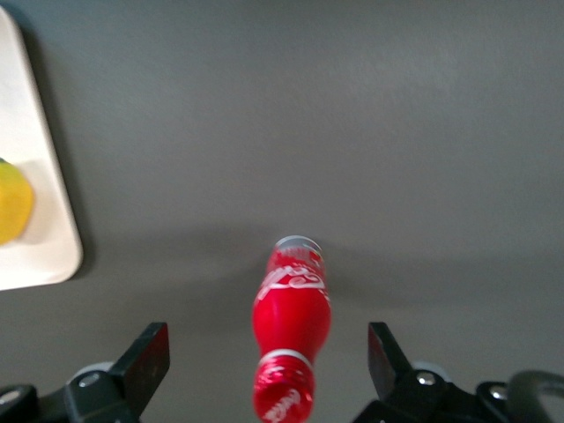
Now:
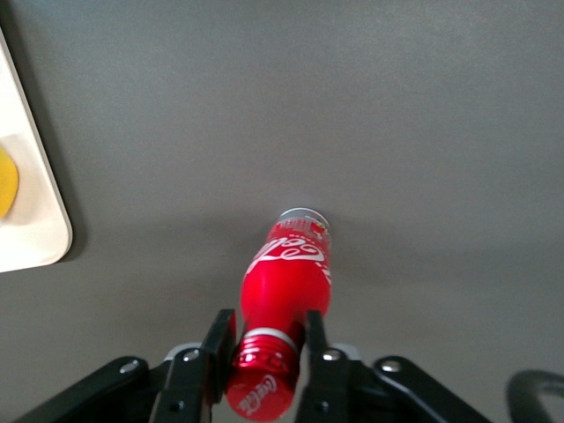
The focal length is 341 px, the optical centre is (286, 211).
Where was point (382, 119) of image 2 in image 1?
[371, 159]
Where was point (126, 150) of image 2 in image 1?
[138, 178]
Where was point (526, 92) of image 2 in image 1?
[497, 140]
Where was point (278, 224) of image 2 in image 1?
[278, 251]
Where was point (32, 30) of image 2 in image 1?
[57, 69]
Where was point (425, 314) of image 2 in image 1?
[408, 335]
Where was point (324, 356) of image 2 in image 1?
on the gripper
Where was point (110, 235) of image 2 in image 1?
[118, 256]
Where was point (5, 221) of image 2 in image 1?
[18, 241]
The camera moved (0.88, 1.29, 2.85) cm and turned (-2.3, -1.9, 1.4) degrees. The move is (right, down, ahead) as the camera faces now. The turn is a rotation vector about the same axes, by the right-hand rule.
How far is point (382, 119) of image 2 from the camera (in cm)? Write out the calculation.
Match in image 1: (371, 159)
Lens distortion: small
With the camera's turn undone = (371, 159) rotated by (2.3, 1.9, -1.4) degrees = (382, 142)
Disparity in y = 142 - 119 = 23 px
Pixels from centre = 142 - 211 = -69 px
Depth = (focal length × move down - pixels from centre × move ahead) / disparity = (341 × 1.29 - (-69) × 2.85) / 23 = (439.89 - (-196.65)) / 23 = 636.54 / 23 = 27.7 cm
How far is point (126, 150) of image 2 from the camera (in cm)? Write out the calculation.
Match in image 1: (138, 178)
Lens distortion: small
With the camera's turn undone = (138, 178) rotated by (2.3, 1.9, -1.4) degrees = (150, 168)
Disparity in x = 150 - 126 = 24 px
Pixels from centre = 150 - 286 = -136 px
Depth = (focal length × move right - pixels from centre × move ahead) / disparity = (341 × 0.88 - (-136) × 2.85) / 24 = (300.08 - (-387.6)) / 24 = 687.68 / 24 = 28.7 cm
